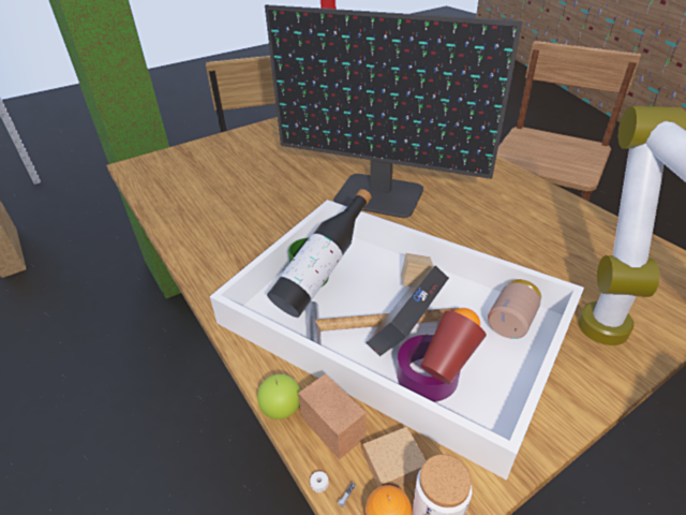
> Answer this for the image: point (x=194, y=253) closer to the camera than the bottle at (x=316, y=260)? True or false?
False.
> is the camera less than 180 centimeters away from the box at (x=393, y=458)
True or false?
True.
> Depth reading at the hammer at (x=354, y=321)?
95.3 centimeters.
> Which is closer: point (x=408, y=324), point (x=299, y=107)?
Point (x=408, y=324).
